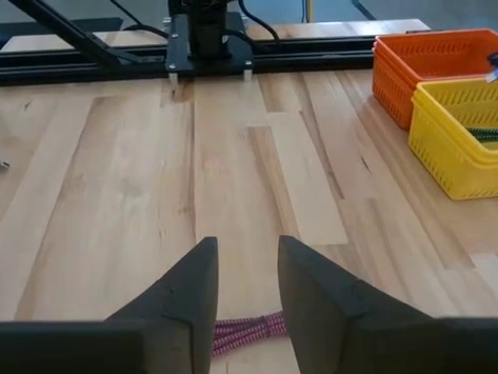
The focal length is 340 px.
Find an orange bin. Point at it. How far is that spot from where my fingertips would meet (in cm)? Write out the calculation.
Where the fingertips would meet: at (251, 250), depth: about 10.9 cm
Orange bin: at (435, 56), depth: about 44.2 cm
Forward = object depth - fingertip depth = 44.2 - 10.9 = 33.3 cm
Right of the fingertips: about 27.3 cm
Down from the fingertips: about -19.6 cm
Distance = sqrt(forward^2 + right^2 + down^2) = sqrt(33.3^2 + 27.3^2 + (-19.6)^2) = 47.3 cm
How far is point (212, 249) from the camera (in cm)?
9.4
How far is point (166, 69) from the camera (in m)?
0.476
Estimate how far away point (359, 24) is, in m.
0.616
